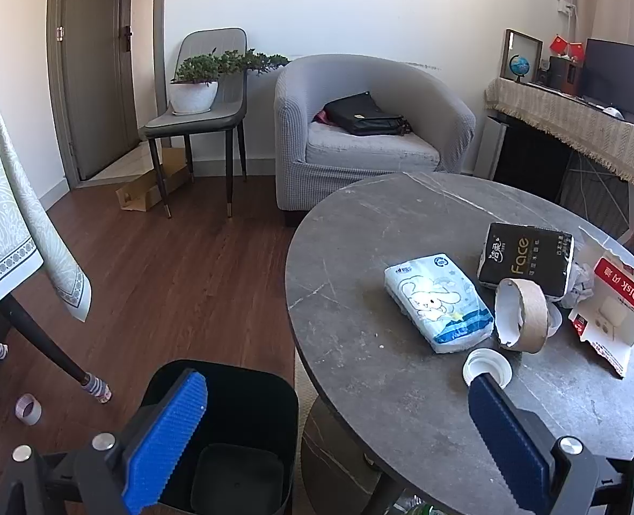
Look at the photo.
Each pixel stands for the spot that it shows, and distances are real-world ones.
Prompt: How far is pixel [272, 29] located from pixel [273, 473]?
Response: Straight line: 1.723 meters.

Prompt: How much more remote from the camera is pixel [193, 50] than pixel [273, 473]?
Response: Roughly 0.756 meters.

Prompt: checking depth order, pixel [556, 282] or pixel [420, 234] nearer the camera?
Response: Should be pixel [556, 282].

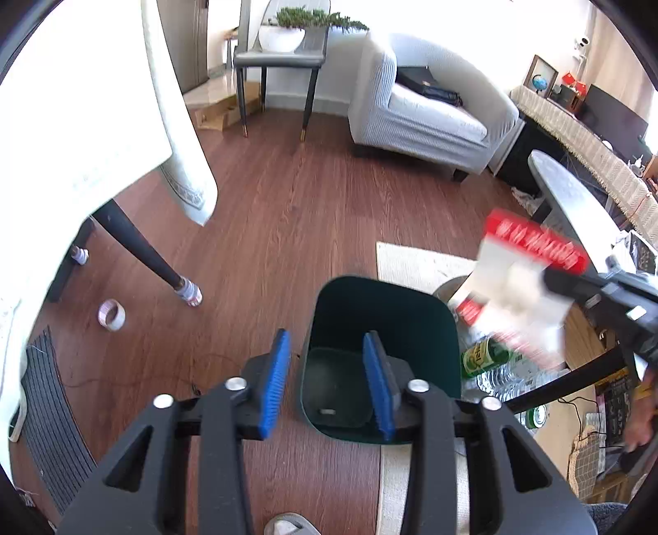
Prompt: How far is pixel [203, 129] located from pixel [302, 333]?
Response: Straight line: 1.260 meters.

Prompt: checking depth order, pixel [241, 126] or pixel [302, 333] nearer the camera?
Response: Should be pixel [302, 333].

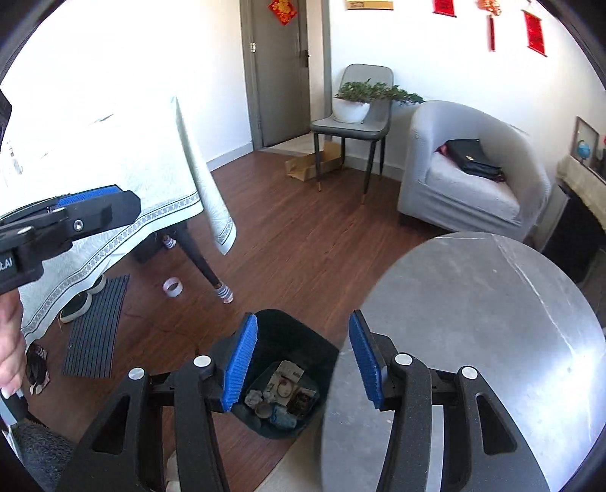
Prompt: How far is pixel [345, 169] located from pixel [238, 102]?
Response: Straight line: 1.184 meters.

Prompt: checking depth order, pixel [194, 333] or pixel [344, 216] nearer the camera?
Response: Should be pixel [194, 333].

